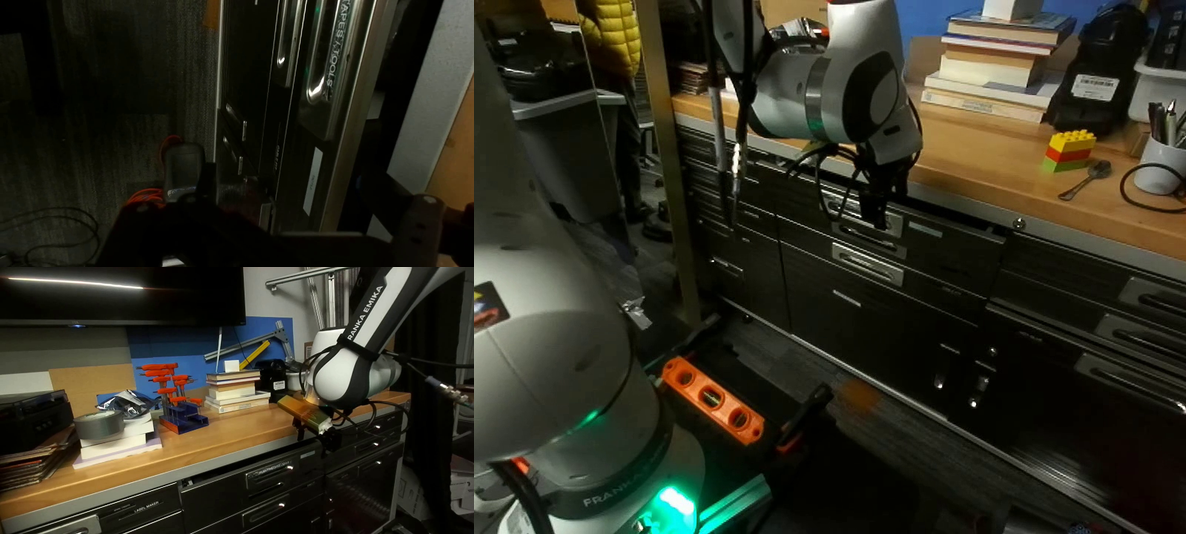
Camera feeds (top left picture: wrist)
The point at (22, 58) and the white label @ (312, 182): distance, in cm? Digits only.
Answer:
100.8
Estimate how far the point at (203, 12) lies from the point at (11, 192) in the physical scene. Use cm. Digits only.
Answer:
97.9
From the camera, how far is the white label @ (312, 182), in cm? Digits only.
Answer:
25.4
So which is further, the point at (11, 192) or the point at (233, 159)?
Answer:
point at (11, 192)
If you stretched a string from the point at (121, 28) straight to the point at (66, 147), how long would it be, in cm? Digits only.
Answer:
48.4
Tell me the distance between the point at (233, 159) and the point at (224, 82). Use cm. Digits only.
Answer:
25.4
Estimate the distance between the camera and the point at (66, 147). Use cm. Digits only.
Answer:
101.1
